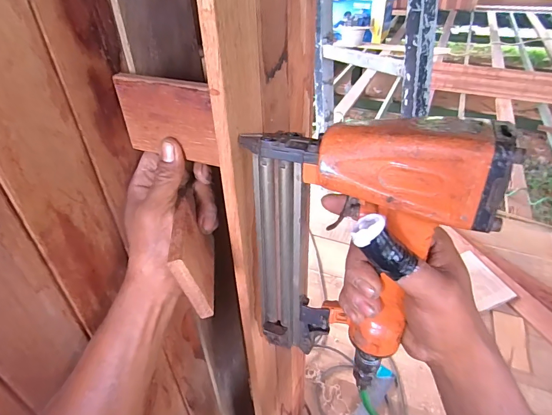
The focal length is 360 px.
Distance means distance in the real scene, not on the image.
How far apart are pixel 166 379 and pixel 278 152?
1.235ft

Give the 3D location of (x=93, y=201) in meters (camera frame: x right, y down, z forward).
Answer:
(-0.155, -0.005, 0.308)

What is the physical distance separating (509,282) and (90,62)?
1319 millimetres

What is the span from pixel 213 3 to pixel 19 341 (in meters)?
0.28

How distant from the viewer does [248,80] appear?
0.922ft

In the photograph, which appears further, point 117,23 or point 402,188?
point 117,23

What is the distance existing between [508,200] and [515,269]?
19.97 inches

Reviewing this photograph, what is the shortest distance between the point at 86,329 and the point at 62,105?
0.20m

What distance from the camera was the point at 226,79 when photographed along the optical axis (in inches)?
9.71

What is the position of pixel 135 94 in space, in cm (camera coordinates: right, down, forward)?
(-11.4, -9.2, 29.3)

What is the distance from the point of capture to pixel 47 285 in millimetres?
286

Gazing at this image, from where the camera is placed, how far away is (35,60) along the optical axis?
0.24 metres

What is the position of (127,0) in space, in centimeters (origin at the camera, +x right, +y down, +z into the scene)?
(-11.8, -16.4, 28.8)

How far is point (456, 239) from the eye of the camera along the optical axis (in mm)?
1370

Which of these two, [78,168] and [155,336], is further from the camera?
[155,336]

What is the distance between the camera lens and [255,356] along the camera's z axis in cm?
44.0

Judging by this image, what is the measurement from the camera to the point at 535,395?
91.8cm

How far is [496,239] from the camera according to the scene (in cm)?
136.3

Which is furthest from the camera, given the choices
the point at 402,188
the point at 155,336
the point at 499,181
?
the point at 155,336

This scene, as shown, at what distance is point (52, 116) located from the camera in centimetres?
26.0

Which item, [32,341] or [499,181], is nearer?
[499,181]

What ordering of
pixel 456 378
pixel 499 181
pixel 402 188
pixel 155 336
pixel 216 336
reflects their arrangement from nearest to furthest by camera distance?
pixel 499 181, pixel 402 188, pixel 456 378, pixel 155 336, pixel 216 336

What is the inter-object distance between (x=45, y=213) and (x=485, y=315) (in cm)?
122.0
